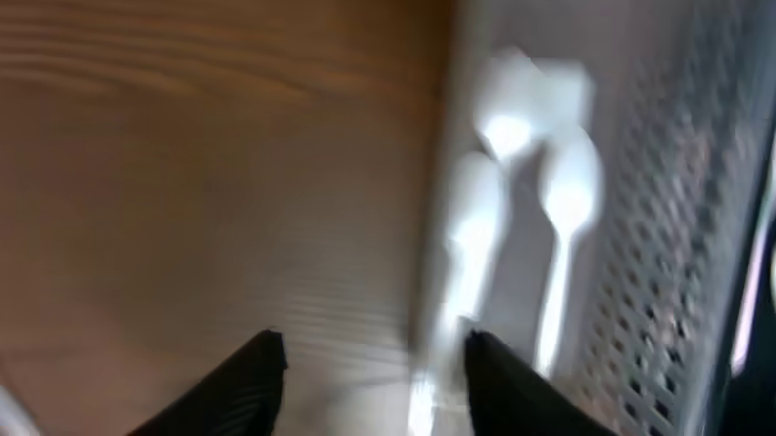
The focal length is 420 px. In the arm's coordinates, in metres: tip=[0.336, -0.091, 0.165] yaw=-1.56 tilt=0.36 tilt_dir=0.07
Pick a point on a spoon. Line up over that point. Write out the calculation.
Spoon: at (573, 169)
Going straight down, the gripper lands at: (375, 232)
Error right in the picture ≈ 0.126 m
Error up in the picture ≈ 0.042 m
Picture right, in the arm's axes = (cos(yaw), sin(yaw)) = (cos(-1.56), sin(-1.56)) = (0.011, -1.000)
Picture up, in the arm's axes = (-sin(yaw), cos(yaw)) = (1.000, 0.011)
Move = error right × picture right + error up × picture up = 0.126 × (0.011, -1.000) + 0.042 × (1.000, 0.011) = (0.043, -0.126) m
Goal = tip + move = (0.336, -0.091) + (0.043, -0.126) = (0.379, -0.217) m
Distance to move = √(0.043² + (-0.126)²) = 0.133 m
Lined up before the move (within 0.02 m)? 0.133 ≥ 0.02, so no
